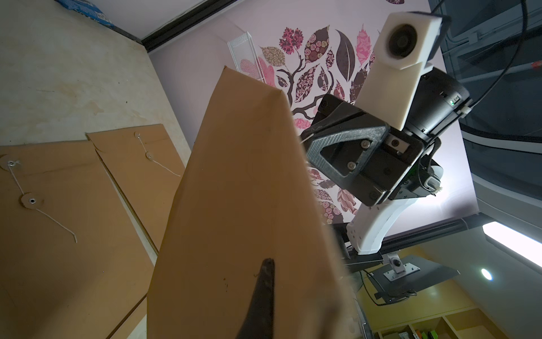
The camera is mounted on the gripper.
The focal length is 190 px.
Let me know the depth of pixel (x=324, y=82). Around 68.9 cm
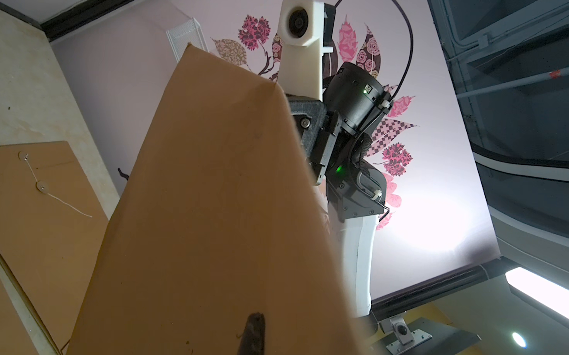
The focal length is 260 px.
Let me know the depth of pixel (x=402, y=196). Around 76.7 cm
